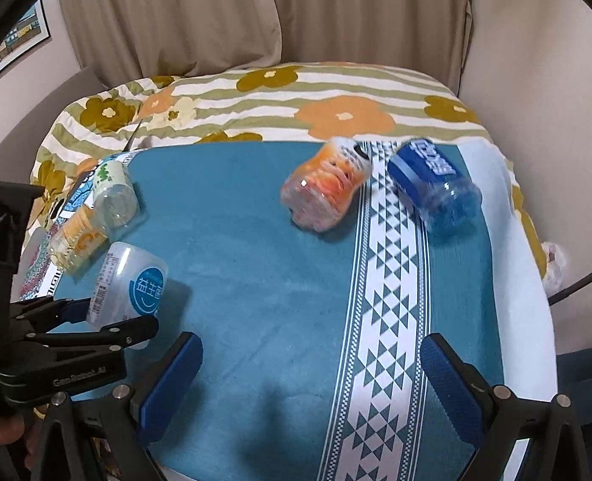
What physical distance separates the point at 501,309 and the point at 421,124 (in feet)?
2.23

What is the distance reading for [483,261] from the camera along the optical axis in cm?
20.6

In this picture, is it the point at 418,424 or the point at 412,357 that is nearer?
the point at 418,424

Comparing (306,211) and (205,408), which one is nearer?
(205,408)

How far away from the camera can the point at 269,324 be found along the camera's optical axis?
202 millimetres

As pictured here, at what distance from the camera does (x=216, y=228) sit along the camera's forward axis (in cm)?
26.8

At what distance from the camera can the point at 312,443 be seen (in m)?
0.14

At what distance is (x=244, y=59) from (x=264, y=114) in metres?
0.70

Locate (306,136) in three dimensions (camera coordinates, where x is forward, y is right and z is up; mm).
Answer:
(668, 27, 284)

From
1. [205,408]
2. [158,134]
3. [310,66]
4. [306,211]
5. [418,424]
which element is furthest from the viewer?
[310,66]

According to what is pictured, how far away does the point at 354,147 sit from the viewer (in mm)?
234

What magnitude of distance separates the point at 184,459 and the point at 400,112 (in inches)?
35.85

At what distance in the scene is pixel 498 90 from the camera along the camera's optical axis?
2.156ft

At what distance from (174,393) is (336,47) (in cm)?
146.5

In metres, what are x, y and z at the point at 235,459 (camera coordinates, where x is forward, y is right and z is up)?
(0.139, -0.048, -0.161)

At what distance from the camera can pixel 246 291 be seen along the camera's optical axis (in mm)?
222

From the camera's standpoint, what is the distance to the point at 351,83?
832mm

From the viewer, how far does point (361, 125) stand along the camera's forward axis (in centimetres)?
67.2

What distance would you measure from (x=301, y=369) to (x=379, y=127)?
678 mm

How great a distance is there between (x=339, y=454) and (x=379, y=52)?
1.50 meters

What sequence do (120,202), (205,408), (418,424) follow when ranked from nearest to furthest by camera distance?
(418,424) → (205,408) → (120,202)

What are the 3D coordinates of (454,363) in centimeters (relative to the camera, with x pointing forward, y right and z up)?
(7.6, 5.9, -4.5)

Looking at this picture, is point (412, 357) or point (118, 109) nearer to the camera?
point (412, 357)
